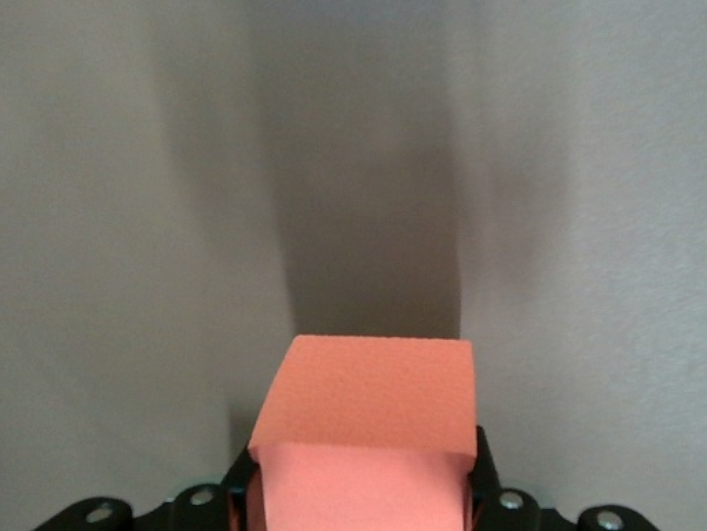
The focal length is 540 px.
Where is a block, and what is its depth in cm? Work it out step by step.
Position in the image: (365, 460)
Edge pixels: (257, 463), (473, 463)
Size in pixels = 473 - 257 = 216 px
Real size ~ 5.4 cm
Depth = focal length * real size / size in pixels = 540 * 5.4 / 216 = 13.5 cm
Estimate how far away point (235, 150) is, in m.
0.203
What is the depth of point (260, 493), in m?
0.133
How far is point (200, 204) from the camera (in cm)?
21.4
